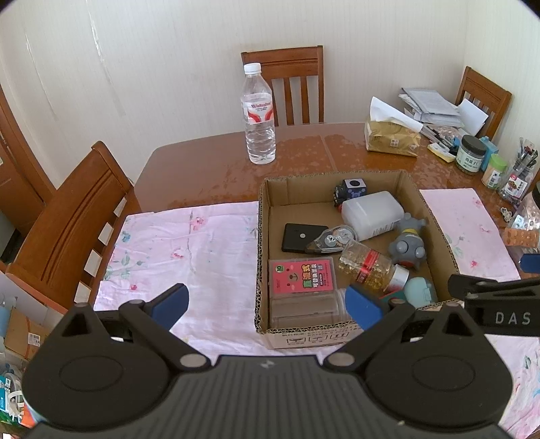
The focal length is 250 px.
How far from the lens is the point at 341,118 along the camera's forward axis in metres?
1.255

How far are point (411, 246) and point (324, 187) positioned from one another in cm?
17.1

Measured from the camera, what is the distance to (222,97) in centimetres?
114.4

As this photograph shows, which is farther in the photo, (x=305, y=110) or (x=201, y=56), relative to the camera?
(x=305, y=110)

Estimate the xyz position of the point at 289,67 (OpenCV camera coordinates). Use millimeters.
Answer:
(105, -744, 1003)

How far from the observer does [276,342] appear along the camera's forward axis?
25.1 centimetres

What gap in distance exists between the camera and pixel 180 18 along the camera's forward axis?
81.2cm

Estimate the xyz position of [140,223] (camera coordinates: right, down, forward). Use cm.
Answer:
(-25.2, -0.7, 45.7)

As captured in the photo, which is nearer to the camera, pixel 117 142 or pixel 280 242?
pixel 280 242

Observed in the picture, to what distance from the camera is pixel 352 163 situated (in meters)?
0.514

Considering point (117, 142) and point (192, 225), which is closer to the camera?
point (192, 225)

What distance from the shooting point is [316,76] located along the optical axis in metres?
1.040

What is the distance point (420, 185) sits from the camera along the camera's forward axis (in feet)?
1.471

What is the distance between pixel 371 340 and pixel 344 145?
1.858 feet

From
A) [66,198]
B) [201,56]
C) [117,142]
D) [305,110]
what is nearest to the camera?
[66,198]

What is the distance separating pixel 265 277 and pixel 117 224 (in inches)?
14.48

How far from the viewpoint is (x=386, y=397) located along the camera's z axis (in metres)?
0.042

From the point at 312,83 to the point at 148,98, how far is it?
849 mm

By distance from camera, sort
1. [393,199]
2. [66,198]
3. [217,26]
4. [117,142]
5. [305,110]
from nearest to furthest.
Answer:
[393,199] < [66,198] < [217,26] < [305,110] < [117,142]

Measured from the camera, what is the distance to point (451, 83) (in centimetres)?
101.6

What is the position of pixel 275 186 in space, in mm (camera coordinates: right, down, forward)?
(14, -65, 400)

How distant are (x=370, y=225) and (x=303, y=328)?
0.610ft

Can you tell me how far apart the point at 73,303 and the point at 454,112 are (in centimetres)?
156.9
